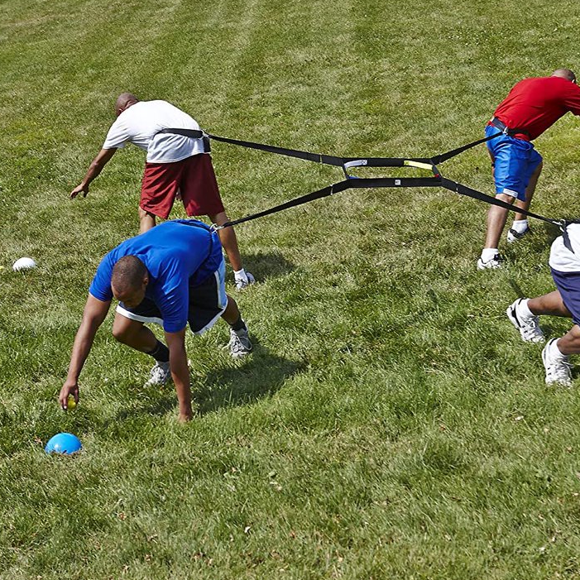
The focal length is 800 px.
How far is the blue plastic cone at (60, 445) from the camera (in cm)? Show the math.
Edge pixels: (44, 446), (82, 448)
True span ≈ 24.1 cm
Apparent span = sqrt((82 - 44)^2 + (448 - 446)^2) = 38 px
Distance = focal length * true span / apparent span = 800 * 24.1 / 38 = 507.4 cm
